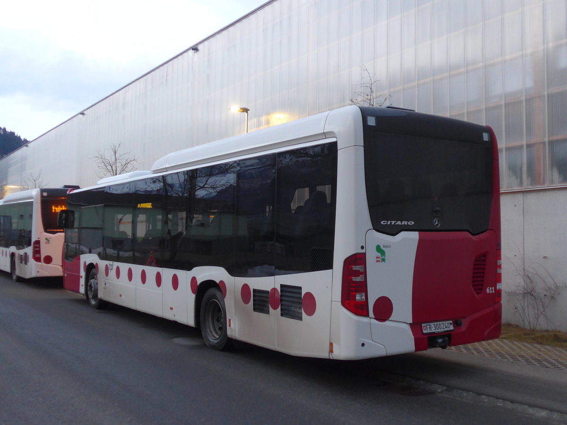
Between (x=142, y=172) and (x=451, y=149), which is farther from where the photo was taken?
(x=142, y=172)

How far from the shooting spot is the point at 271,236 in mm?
7199

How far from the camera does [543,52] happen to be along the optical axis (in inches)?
456

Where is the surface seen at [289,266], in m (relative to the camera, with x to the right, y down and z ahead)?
(0.07, 0.65, 6.82)

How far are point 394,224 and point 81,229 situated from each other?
10122 millimetres

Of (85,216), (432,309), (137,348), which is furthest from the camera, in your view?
(85,216)

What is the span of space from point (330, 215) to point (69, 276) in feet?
35.3

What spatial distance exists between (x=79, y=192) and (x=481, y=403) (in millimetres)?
11689

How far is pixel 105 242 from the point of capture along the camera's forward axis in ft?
41.4

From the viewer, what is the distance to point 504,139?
1212 centimetres

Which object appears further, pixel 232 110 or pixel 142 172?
pixel 232 110

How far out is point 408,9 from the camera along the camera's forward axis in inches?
591

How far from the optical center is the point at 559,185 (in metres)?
11.0

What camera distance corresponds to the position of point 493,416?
5527mm

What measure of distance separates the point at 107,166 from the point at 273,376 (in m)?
31.6

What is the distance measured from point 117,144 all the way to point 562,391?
32505mm

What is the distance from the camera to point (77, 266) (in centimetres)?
1430

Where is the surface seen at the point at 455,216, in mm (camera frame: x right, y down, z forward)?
(2067, 48, 6801)

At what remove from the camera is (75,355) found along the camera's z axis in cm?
817

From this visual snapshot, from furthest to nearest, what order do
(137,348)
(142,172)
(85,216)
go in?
(85,216) → (142,172) → (137,348)

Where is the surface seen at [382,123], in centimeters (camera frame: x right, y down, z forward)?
(111, -100, 634)

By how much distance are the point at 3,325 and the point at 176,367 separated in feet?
16.8

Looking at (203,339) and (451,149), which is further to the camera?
(203,339)
